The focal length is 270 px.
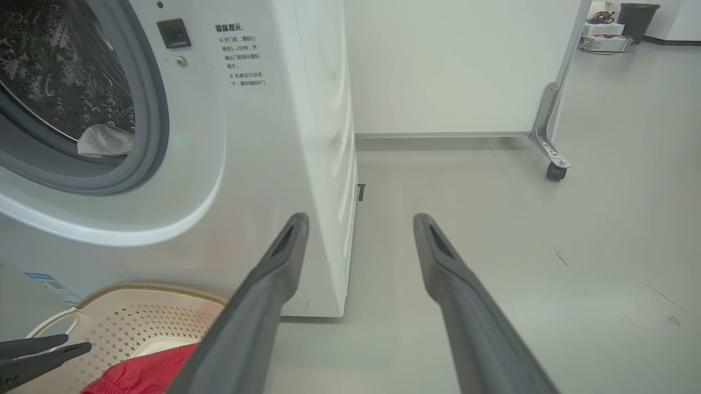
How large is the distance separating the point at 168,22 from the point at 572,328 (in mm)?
652

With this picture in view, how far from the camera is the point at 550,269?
0.517m

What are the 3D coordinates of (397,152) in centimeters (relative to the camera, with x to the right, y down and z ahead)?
(16.1, -14.3, 89.9)

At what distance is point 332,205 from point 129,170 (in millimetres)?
232

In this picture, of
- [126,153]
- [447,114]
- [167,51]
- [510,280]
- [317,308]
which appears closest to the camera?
[167,51]

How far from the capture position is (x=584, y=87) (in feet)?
4.127

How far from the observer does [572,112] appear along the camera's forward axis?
1054mm

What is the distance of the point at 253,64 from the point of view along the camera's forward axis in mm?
199

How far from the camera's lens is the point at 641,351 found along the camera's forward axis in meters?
0.387

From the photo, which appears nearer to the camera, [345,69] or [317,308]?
[317,308]

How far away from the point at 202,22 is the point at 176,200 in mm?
208

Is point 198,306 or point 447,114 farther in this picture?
point 447,114

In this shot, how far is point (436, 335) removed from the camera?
0.434 metres

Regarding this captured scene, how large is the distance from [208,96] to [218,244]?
184 millimetres

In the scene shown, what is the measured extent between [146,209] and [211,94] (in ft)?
0.644

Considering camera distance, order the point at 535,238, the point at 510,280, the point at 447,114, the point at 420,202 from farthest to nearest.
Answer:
the point at 447,114 > the point at 420,202 > the point at 535,238 > the point at 510,280

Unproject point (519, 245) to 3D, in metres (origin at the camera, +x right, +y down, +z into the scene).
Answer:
(0.362, 0.108, 0.567)

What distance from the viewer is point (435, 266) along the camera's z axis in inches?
3.09

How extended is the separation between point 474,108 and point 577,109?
637 millimetres

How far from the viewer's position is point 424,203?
69.2 cm

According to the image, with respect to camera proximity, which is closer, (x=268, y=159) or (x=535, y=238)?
(x=268, y=159)

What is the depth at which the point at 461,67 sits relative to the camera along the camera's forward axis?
28.11 inches

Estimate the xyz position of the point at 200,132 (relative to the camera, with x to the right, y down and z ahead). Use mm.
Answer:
(-141, -60, 255)
